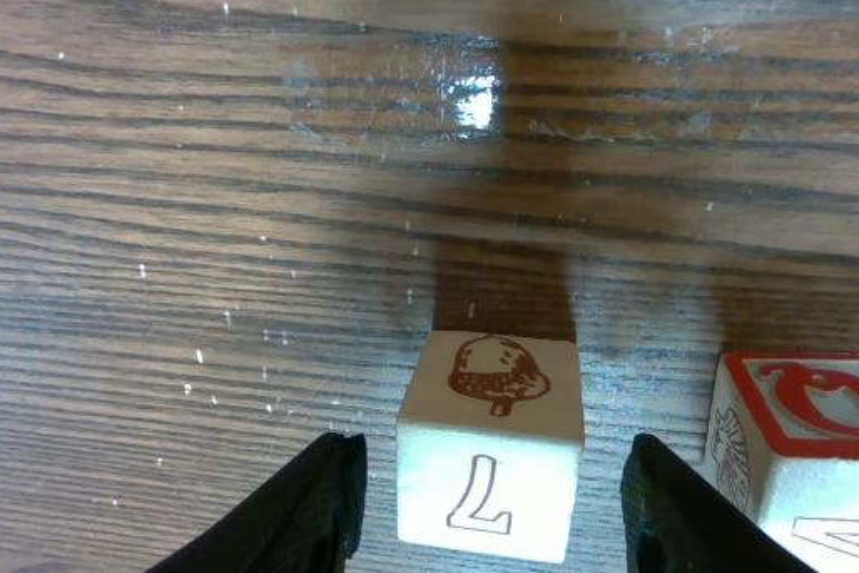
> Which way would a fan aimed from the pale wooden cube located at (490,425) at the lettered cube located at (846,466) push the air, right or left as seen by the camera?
right
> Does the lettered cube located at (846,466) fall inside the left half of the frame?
no
